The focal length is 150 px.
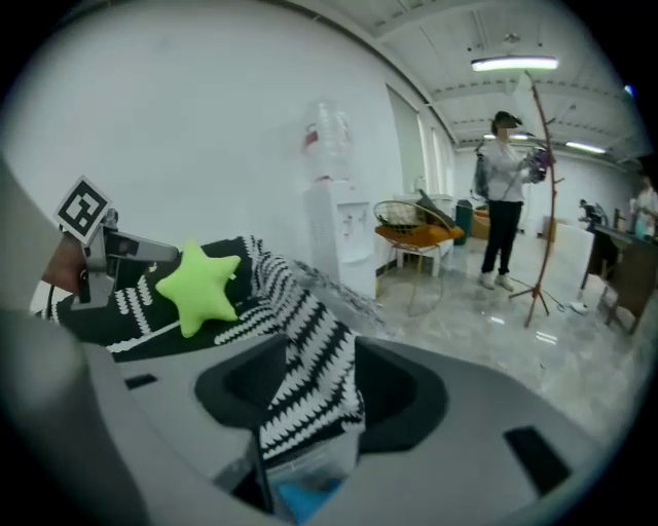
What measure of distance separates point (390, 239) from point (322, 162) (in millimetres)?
664

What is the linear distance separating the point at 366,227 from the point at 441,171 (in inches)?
146.50

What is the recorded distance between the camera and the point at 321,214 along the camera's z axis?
0.788 metres

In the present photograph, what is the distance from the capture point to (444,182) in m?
2.948

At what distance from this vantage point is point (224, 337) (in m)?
0.433

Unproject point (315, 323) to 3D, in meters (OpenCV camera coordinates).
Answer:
(-0.012, 0.131, 0.322)

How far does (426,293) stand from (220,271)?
1445 millimetres

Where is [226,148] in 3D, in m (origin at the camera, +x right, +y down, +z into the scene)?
(-0.456, -0.553, 0.594)

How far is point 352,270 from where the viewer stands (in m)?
0.853

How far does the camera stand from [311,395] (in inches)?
11.12

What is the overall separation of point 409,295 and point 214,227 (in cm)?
142.6

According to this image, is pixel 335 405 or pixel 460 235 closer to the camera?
pixel 335 405

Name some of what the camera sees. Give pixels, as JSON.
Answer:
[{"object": "person", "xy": [504, 196]}]

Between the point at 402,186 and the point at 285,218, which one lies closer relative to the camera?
the point at 285,218

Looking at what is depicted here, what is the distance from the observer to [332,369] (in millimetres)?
270

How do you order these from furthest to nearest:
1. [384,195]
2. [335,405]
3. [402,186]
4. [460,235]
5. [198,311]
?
[402,186] → [384,195] → [460,235] → [198,311] → [335,405]

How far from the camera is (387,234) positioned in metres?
1.036

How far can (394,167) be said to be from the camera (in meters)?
1.424
